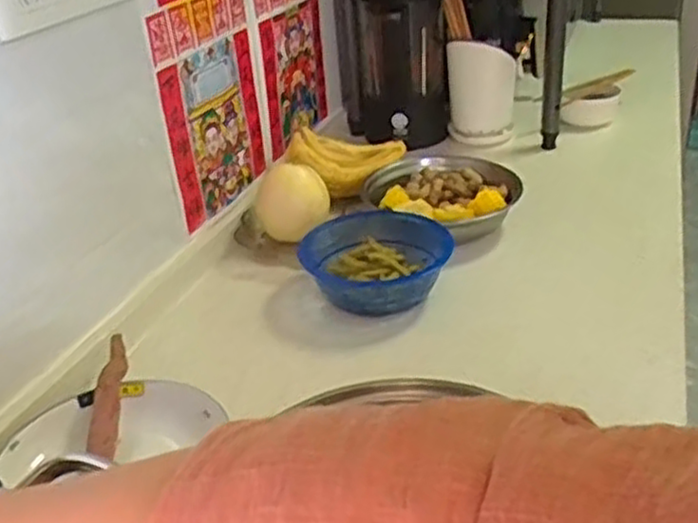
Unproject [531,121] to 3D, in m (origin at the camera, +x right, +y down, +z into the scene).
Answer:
(0.347, -0.268, 1.428)

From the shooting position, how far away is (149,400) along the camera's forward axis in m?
0.724

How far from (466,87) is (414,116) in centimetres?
10.1

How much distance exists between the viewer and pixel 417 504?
18.9 cm

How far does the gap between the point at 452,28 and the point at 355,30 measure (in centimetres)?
17.1

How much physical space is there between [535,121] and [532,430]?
1.306 metres

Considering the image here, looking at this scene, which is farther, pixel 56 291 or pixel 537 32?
pixel 537 32

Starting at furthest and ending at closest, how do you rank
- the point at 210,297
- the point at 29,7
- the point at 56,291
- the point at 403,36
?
the point at 403,36, the point at 210,297, the point at 56,291, the point at 29,7

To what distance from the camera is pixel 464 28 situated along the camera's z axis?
48.21 inches

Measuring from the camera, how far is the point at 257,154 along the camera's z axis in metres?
1.102

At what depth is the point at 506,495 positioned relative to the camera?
17.8cm

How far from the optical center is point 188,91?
0.928 meters

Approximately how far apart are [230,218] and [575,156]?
0.554 meters

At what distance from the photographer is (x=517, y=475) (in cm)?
18.0

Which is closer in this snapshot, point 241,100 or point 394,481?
point 394,481

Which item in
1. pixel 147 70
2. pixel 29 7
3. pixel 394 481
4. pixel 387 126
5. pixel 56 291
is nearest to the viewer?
pixel 394 481

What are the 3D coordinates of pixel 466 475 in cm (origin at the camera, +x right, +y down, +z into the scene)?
(3.0, 5.4, 19.1)

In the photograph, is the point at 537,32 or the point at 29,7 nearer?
the point at 29,7

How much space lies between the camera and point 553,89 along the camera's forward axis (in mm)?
1212

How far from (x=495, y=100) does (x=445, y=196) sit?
27.6cm

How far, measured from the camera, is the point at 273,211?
40.06 inches

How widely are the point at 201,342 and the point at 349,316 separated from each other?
0.169m

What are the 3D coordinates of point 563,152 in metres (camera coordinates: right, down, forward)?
(0.345, -0.175, 1.202)
